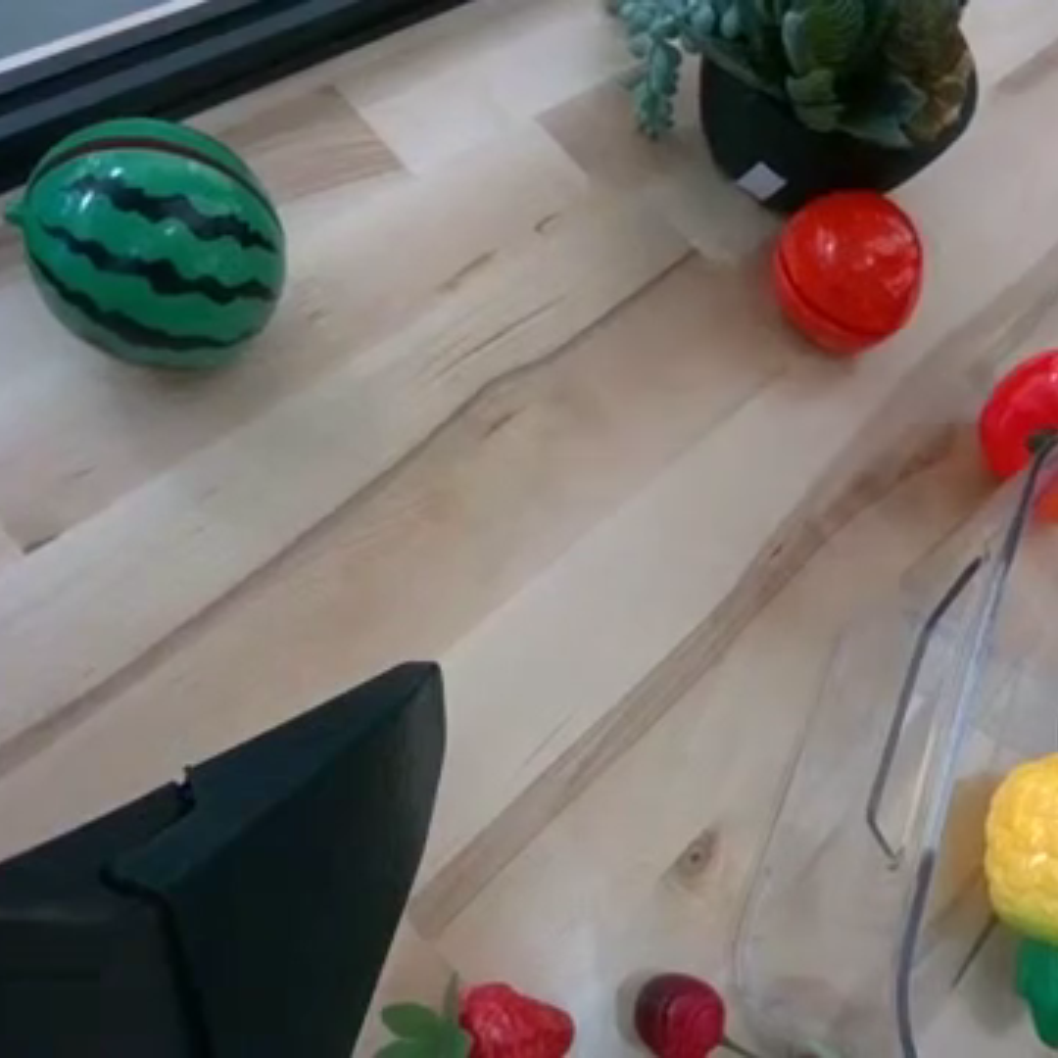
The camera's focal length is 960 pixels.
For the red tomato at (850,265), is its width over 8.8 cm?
No.

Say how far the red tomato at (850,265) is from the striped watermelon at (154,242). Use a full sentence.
In the real scene, the red tomato at (850,265) and the striped watermelon at (154,242) are separated by 20.9 cm, point to point.

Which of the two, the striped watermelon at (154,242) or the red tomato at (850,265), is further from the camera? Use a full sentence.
Comparing how far the striped watermelon at (154,242) and the red tomato at (850,265) are from the camera, the farther is the red tomato.

